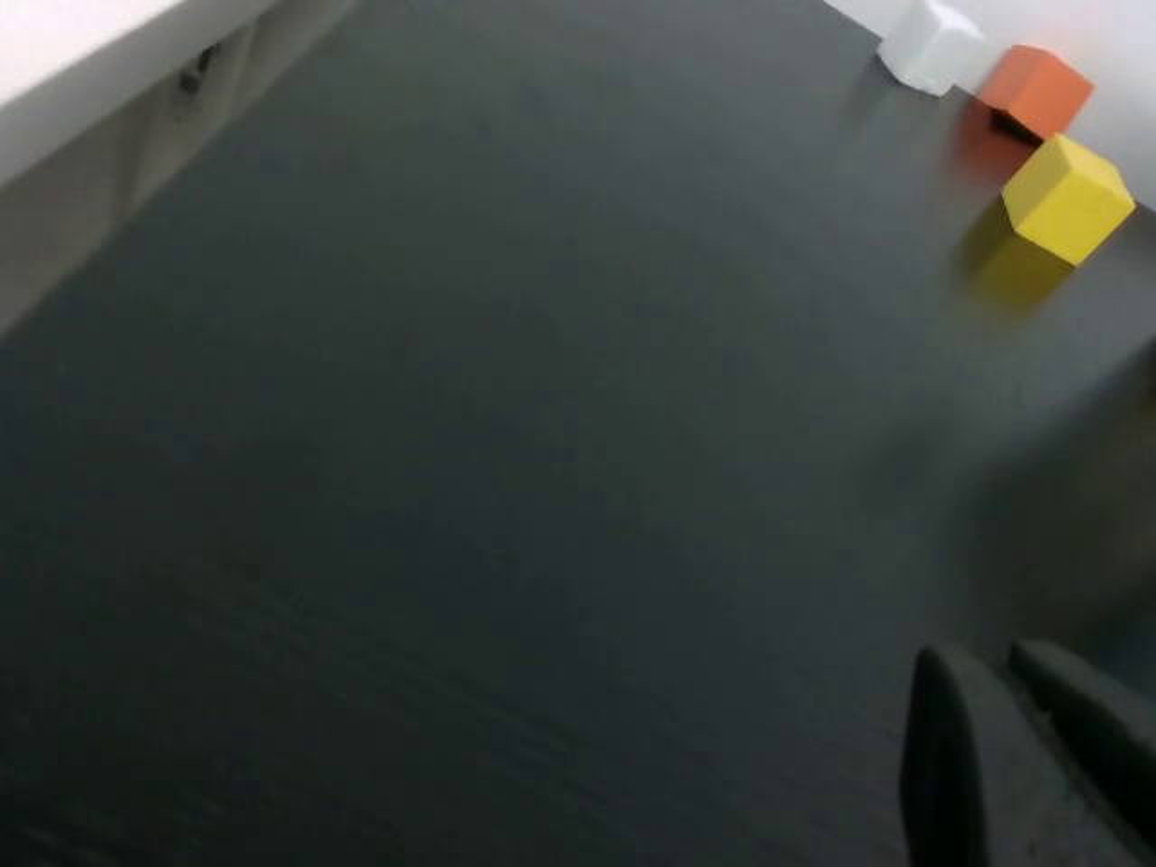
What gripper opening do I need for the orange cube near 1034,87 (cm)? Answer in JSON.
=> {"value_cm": 5.0}
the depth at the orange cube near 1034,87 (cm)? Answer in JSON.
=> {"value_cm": 59.8}
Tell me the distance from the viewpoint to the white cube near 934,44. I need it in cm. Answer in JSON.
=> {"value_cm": 55.3}
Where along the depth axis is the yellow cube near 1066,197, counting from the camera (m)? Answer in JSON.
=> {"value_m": 0.484}
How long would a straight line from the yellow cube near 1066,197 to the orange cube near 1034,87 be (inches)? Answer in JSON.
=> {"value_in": 5.8}
